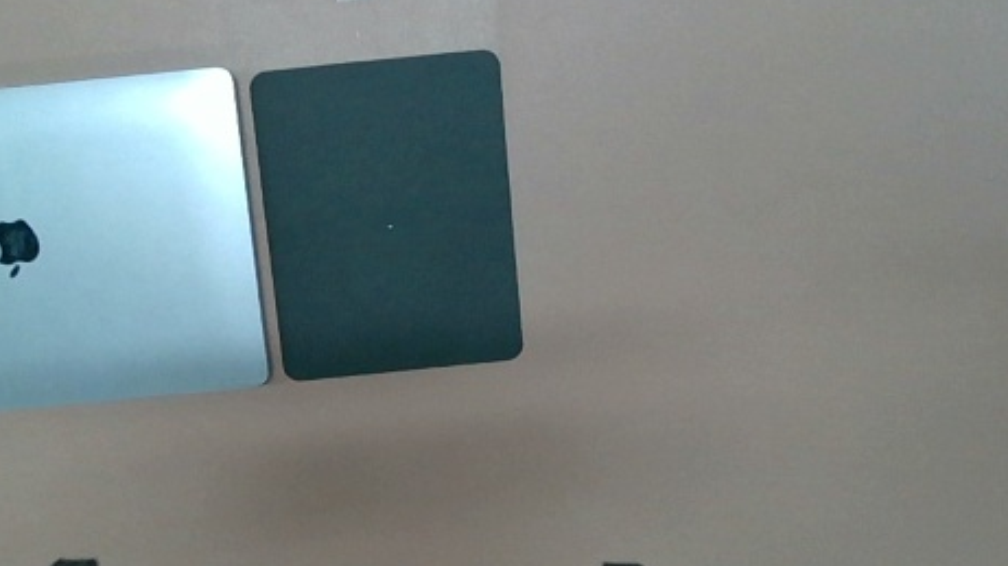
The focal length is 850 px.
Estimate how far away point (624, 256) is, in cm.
57.2
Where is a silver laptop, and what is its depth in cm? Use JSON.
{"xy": [31, 243], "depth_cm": 55.5}
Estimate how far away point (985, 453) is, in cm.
59.6
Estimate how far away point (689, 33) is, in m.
0.552
